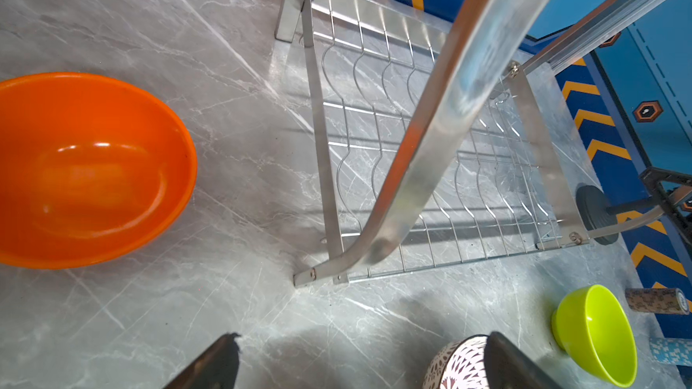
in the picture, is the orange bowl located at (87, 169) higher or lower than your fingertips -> The orange bowl located at (87, 169) is higher in the picture.
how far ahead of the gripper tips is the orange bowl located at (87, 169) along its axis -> I'd say 0.102 m.
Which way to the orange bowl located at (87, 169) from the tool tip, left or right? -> Left for the orange bowl located at (87, 169).
